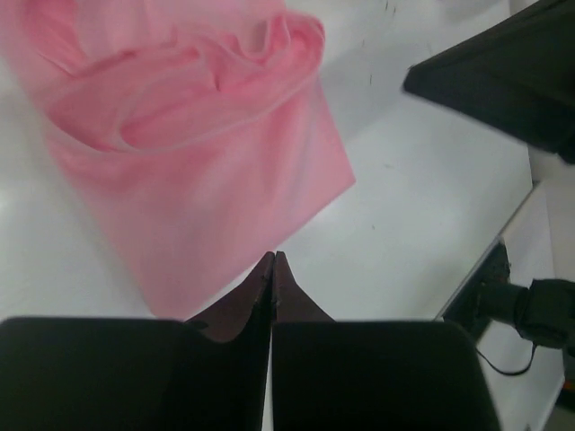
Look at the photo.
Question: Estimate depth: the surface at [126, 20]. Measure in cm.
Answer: 22.0 cm.

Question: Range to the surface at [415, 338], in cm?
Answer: 3.3 cm.

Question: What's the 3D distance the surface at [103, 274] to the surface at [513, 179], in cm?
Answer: 64.6 cm.

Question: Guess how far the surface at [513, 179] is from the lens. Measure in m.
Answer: 0.609 m.

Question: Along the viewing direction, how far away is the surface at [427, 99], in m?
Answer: 0.187 m.

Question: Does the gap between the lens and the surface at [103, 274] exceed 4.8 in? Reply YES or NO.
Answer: YES.

